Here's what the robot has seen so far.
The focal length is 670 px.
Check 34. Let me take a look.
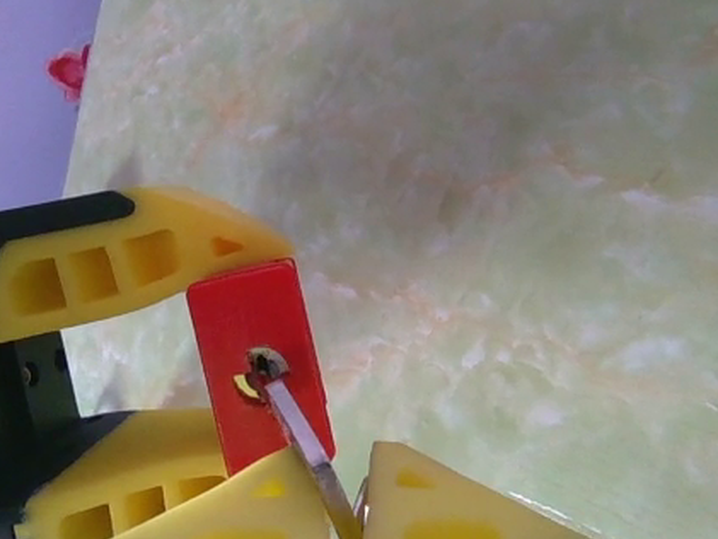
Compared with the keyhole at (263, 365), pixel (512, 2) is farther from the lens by 7 in.
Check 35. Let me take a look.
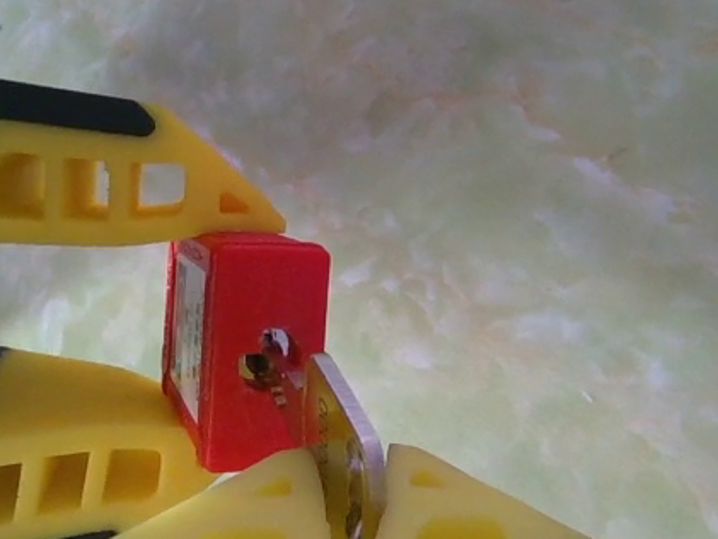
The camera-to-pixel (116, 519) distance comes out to 5 in.
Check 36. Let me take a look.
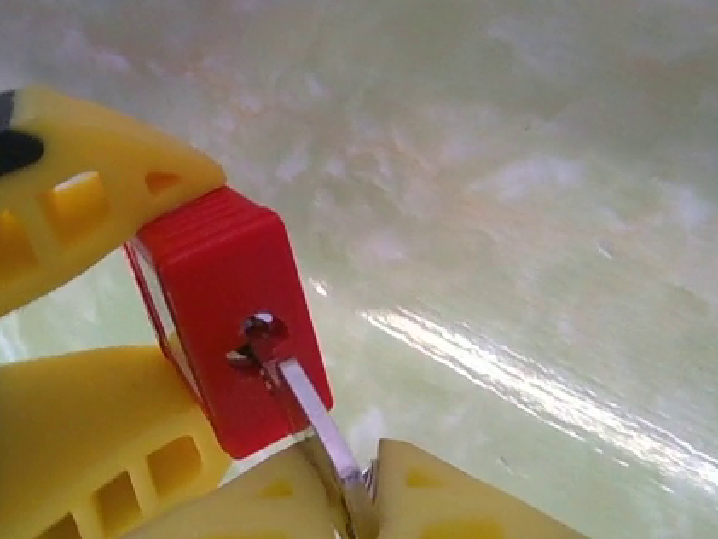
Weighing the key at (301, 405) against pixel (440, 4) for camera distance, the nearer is the key at (301, 405).
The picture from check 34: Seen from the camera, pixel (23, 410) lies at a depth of 7 in.
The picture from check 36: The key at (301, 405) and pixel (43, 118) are 2 in apart.
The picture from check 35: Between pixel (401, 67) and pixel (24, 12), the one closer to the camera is pixel (401, 67).
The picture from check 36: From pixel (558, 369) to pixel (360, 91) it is 4 in.
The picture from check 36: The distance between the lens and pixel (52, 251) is 4 in.
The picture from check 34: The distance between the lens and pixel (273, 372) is 5 in.
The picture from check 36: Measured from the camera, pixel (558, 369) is 7 in away.
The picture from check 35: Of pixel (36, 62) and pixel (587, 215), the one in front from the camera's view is pixel (587, 215).
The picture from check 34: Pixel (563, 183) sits 10 in from the camera.
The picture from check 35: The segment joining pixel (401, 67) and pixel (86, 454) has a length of 8 in.
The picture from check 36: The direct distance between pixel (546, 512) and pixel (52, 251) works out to 6 in.
